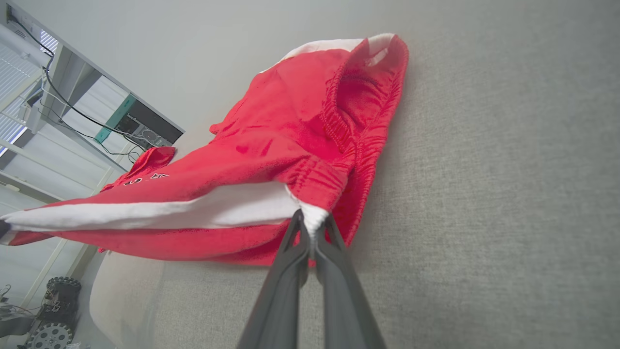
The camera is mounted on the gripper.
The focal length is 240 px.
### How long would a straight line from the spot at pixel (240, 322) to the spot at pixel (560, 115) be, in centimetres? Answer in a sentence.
Taking depth into account, the spot at pixel (240, 322) and the spot at pixel (560, 115) are 22.1 cm apart.

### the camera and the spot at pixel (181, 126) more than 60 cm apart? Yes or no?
yes

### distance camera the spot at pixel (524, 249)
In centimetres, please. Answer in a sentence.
Measured from the camera, the spot at pixel (524, 249) is 9.5 cm away.

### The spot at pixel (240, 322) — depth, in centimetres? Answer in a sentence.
The distance from the camera to the spot at pixel (240, 322) is 16.7 cm.

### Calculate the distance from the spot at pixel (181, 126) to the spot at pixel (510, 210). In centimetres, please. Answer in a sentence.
The spot at pixel (181, 126) and the spot at pixel (510, 210) are 113.7 cm apart.

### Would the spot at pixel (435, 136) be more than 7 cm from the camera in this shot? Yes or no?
yes

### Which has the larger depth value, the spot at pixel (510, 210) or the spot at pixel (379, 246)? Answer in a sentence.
For the spot at pixel (510, 210) versus the spot at pixel (379, 246), the deeper object is the spot at pixel (379, 246).

